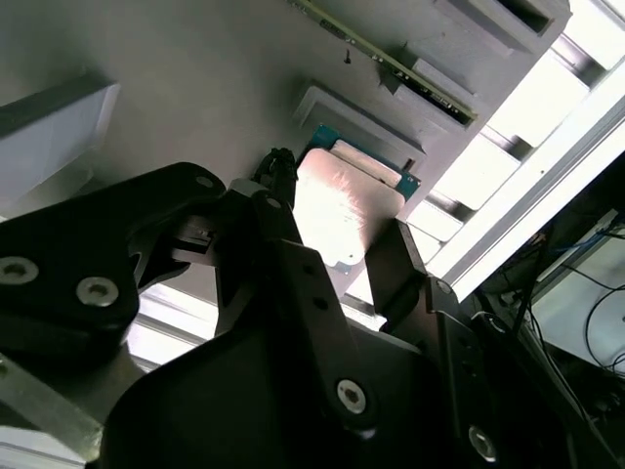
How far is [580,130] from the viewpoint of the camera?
17.5 centimetres

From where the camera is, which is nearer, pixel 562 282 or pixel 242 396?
pixel 242 396

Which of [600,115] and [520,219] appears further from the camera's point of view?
[520,219]

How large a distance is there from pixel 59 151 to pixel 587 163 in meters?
0.228

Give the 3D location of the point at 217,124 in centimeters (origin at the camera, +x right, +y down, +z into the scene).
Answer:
(-4.1, -4.6, 16.7)

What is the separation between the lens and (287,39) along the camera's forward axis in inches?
5.87

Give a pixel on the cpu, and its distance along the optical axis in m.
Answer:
[344,220], 0.152 m

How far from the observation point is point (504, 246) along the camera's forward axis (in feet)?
0.688

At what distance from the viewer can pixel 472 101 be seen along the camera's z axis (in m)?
0.139

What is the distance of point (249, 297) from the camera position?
0.093 m

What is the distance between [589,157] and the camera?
18.1cm

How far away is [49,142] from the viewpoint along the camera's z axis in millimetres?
129

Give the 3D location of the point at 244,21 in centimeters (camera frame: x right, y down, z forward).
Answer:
(-2.5, -8.0, 14.6)

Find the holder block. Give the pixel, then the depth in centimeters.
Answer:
(361,129), 15.7 centimeters

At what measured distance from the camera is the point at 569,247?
0.953 meters

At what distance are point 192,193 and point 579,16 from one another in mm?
163

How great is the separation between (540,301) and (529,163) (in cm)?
117.8

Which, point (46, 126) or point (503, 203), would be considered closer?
point (46, 126)
